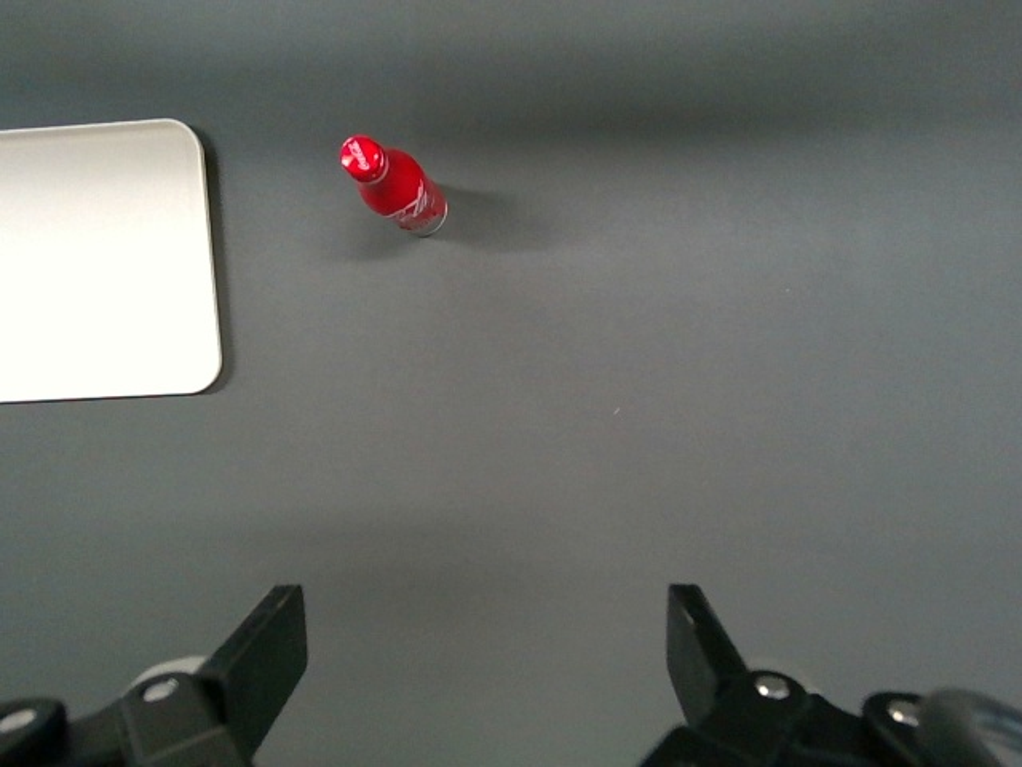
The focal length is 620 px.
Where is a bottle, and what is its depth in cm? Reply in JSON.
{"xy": [393, 186], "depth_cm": 44.0}
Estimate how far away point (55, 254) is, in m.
0.606
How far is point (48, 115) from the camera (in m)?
0.597
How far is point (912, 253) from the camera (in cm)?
56.7
